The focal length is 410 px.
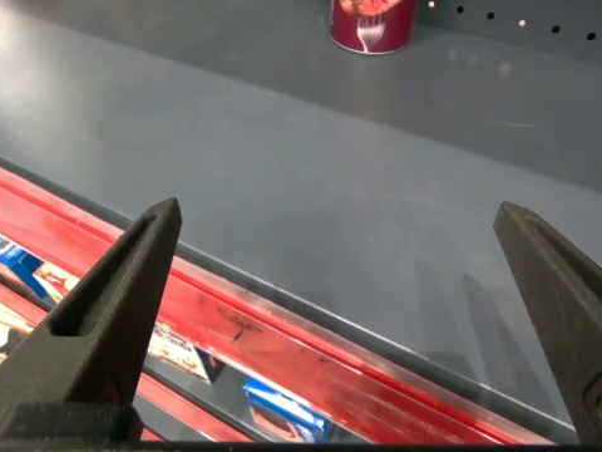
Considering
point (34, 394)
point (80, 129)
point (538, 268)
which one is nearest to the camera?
point (34, 394)

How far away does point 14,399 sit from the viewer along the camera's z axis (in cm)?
6.4

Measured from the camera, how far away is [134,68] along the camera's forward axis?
0.990 feet

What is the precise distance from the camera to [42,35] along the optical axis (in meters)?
0.328

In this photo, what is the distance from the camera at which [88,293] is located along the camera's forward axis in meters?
0.086

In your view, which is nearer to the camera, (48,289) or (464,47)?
(464,47)

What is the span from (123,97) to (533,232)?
0.879ft

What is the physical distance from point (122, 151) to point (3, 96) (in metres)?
0.108

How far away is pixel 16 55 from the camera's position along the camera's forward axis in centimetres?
31.0

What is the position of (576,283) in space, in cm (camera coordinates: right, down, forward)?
(6.0, 1.2, 8.8)

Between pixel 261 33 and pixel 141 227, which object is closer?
pixel 141 227

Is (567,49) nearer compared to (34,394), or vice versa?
(34,394)

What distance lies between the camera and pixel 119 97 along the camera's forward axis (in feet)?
0.921

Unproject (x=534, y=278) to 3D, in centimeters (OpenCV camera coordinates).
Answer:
(5.8, 1.3, 10.0)

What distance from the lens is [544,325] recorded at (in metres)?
0.096

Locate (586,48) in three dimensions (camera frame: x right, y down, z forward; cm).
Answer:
(22.9, -14.3, 32.2)

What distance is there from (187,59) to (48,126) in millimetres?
108

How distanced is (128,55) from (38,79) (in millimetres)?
64

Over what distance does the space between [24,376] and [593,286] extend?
111mm

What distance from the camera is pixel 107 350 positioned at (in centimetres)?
7.7

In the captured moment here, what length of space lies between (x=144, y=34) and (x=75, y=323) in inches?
12.32

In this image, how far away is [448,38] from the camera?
0.337 m

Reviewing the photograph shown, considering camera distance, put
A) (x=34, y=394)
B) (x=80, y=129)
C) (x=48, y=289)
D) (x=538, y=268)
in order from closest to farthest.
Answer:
(x=34, y=394)
(x=538, y=268)
(x=80, y=129)
(x=48, y=289)
